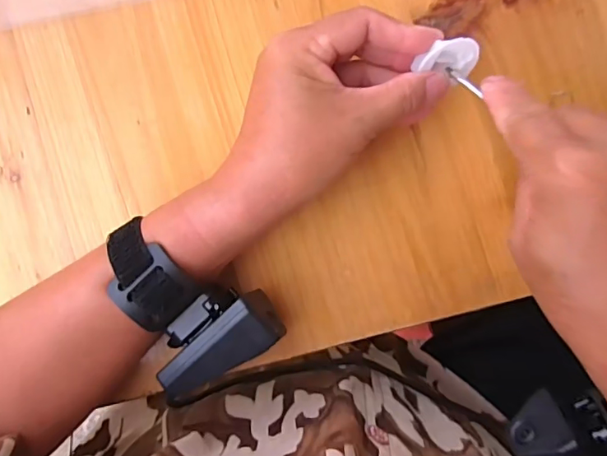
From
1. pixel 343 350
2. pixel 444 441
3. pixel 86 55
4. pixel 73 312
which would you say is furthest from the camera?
pixel 343 350

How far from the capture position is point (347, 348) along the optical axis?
39.9cm

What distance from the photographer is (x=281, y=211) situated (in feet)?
0.828

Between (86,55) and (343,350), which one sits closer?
(86,55)

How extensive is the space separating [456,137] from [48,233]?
25.5cm

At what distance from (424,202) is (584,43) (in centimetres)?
12.8

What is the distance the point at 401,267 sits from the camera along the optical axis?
0.315m

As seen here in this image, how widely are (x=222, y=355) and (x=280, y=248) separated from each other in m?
0.076

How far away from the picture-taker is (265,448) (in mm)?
277

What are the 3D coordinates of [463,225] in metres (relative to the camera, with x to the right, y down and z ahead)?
(0.090, -0.002, 0.318)

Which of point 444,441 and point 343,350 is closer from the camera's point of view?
point 444,441

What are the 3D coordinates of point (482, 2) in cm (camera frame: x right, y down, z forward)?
(10.2, -13.3, 31.5)

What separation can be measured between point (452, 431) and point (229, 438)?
0.147 meters

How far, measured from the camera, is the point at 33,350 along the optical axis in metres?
0.234

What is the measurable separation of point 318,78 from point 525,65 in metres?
0.141

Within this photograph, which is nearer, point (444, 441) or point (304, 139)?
point (304, 139)

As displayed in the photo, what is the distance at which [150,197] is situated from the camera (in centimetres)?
30.2

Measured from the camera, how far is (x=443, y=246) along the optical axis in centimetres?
31.7

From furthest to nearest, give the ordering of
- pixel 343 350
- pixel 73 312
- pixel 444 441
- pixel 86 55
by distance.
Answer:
pixel 343 350 > pixel 444 441 > pixel 86 55 > pixel 73 312

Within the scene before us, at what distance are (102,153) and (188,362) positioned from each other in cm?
13.8

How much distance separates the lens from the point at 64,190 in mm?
297

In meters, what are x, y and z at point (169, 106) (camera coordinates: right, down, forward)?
(-0.084, -0.075, 0.301)

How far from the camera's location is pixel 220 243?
0.245 metres
